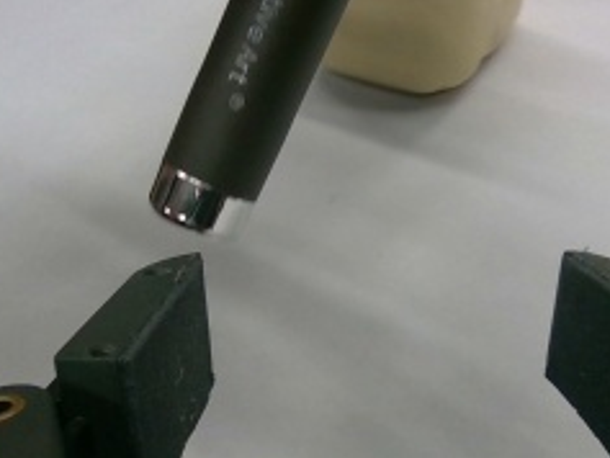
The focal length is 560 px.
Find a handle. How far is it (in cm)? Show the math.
Pixel: (248, 99)
Opposite edges: (195, 79), (289, 122)
Apparent size = √((289 − 195)² + (122 − 79)²) = 103 px
True size ≈ 1.8 cm
Depth = focal length × true size ÷ apparent size = 560 × 1.8 ÷ 103 = 9.8 cm
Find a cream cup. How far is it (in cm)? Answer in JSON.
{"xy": [420, 39], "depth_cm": 21.8}
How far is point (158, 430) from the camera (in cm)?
7.9
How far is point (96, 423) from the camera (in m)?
0.07
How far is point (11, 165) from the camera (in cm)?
26.1
